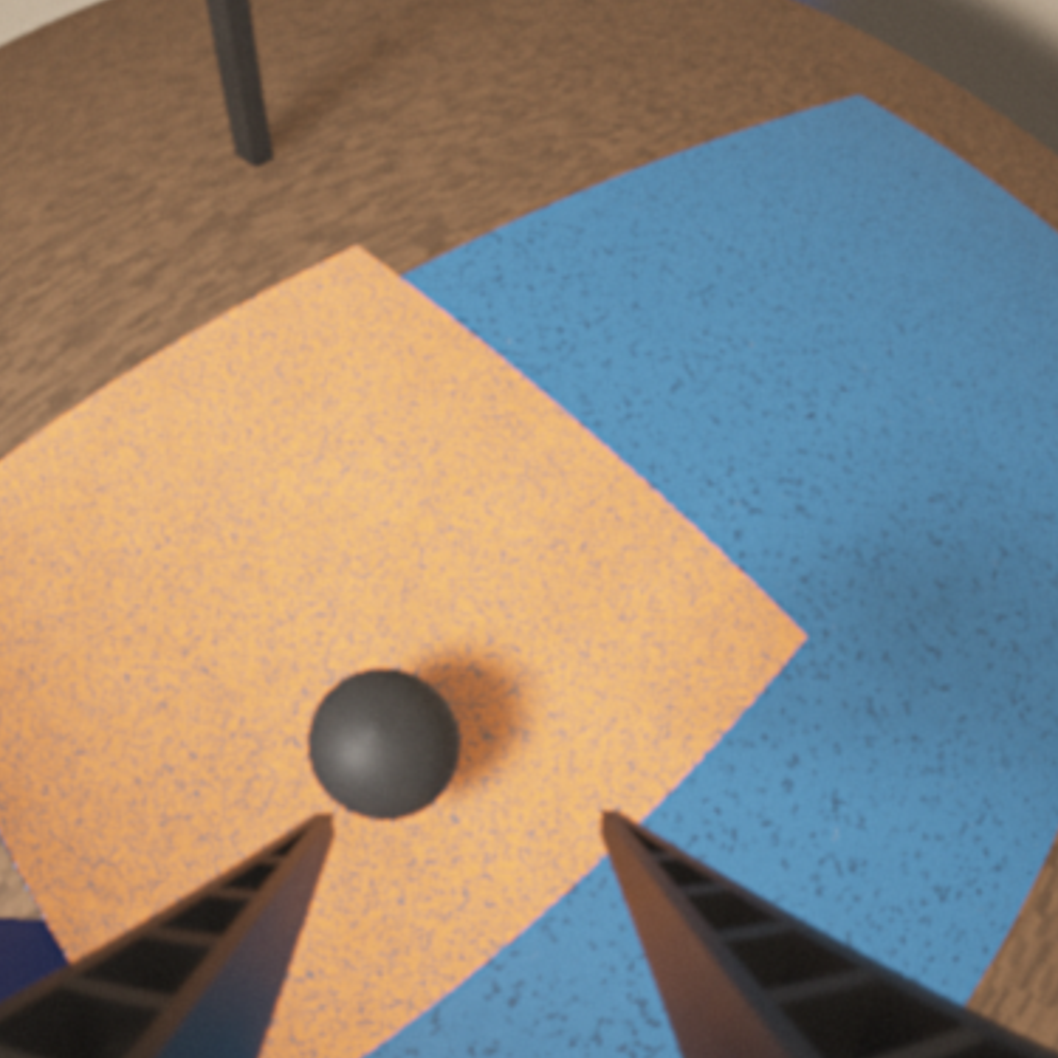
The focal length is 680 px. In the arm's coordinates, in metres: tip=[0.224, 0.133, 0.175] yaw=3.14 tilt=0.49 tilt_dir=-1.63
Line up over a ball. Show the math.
Ball: pixel (385, 743)
Where the gripper would land: (455, 858)
Offset right in the image ≈ -0.024 m
Offset up in the image ≈ 0.036 m
Image right, in the arm's axes = (cos(yaw), sin(yaw)) = (cos(3.14), sin(3.14)) = (-1.000, 0.002)
Image up, in the arm's axes = (-sin(yaw), cos(yaw)) = (-0.002, -1.000)
Move = offset right × image right + offset up × image up = -0.024 × (-1.000, 0.002) + 0.036 × (-0.002, -1.000) = (0.024, -0.036) m
Goal = tip + move = (0.224, 0.133) + (0.024, -0.036) = (0.248, 0.097) m
Length of the move = √(0.024² + (-0.036)²) = 0.043 m
Lined up before the move (within 0.02 m)? 0.043 ≥ 0.02, so no
